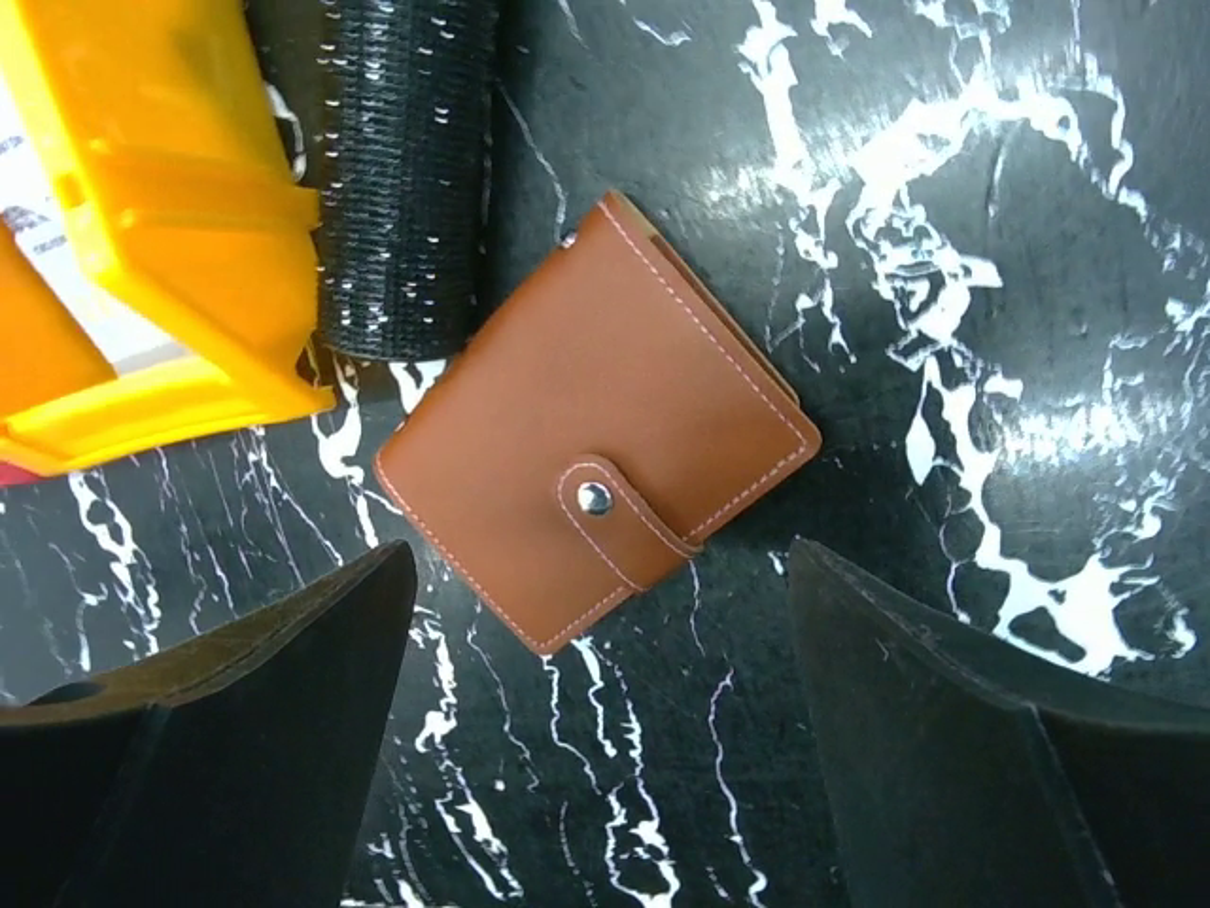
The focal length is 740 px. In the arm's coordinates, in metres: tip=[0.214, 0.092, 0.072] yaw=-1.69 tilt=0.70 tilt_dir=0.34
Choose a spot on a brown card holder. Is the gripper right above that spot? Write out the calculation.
Brown card holder: pixel (611, 417)
Where the gripper would land: (656, 504)
Error right in the picture ~ -0.012 m
Error up in the picture ~ 0.022 m
Picture right, in the arm's axes = (cos(yaw), sin(yaw)) = (cos(-1.69), sin(-1.69)) = (-0.119, -0.993)
Picture up, in the arm's axes = (-sin(yaw), cos(yaw)) = (0.993, -0.119)
Move = error right * picture right + error up * picture up = -0.012 * (-0.119, -0.993) + 0.022 * (0.993, -0.119) = (0.023, 0.009) m
Target = tip + move = (0.214, 0.092) + (0.023, 0.009) = (0.237, 0.101) m
Distance to move = sqrt(0.023**2 + 0.009**2) = 0.025 m
Lined up (within 0.02 m)? 0.025 >= 0.02, so no
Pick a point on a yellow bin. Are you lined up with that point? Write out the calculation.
Yellow bin: pixel (140, 95)
Where the gripper would land: (656, 504)
Error right in the picture ~ -0.114 m
Error up in the picture ~ 0.096 m
Picture right, in the arm's axes = (cos(yaw), sin(yaw)) = (cos(-1.69), sin(-1.69)) = (-0.119, -0.993)
Picture up, in the arm's axes = (-sin(yaw), cos(yaw)) = (0.993, -0.119)
Move = error right * picture right + error up * picture up = -0.114 * (-0.119, -0.993) + 0.096 * (0.993, -0.119) = (0.109, 0.102) m
Target = tip + move = (0.214, 0.092) + (0.109, 0.102) = (0.323, 0.194) m
Distance to move = sqrt(0.109**2 + 0.102**2) = 0.149 m
Lined up (within 0.02 m)? 0.149 >= 0.02, so no
